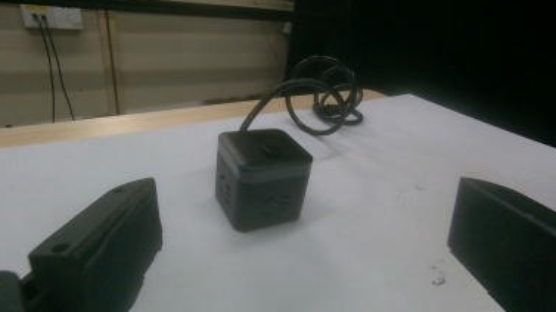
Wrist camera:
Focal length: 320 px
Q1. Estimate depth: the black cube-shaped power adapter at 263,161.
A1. 8.8 inches, roughly.

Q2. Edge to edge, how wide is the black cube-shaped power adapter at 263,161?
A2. About 2.9 inches, judging by the image.

